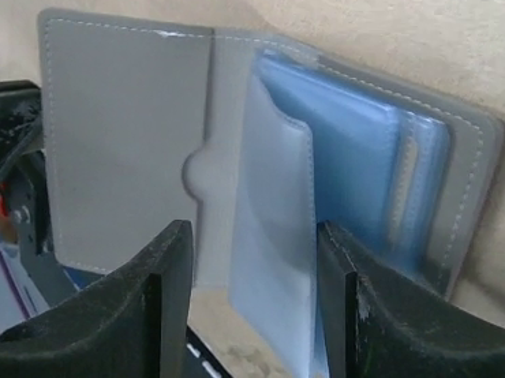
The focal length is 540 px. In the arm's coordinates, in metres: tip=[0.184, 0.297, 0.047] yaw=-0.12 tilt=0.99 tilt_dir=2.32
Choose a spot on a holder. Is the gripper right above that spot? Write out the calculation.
Holder: at (119, 137)
Going straight down, the gripper lands at: (286, 217)
Gap right in the picture ≈ -0.063 m
Gap up in the picture ≈ 0.016 m
Picture right, in the arm's axes = (cos(yaw), sin(yaw)) = (cos(-0.12), sin(-0.12)) = (0.993, -0.120)
Picture up, in the arm's axes = (-sin(yaw), cos(yaw)) = (0.120, 0.993)
Move = gap right × picture right + gap up × picture up = -0.063 × (0.993, -0.120) + 0.016 × (0.120, 0.993) = (-0.061, 0.023) m
New position = tip + move = (0.184, 0.297) + (-0.061, 0.023) = (0.123, 0.320) m
Length of the move = √((-0.061)² + 0.023²) = 0.065 m
Lined up (within 0.02 m)? 0.065 ≥ 0.02, so no
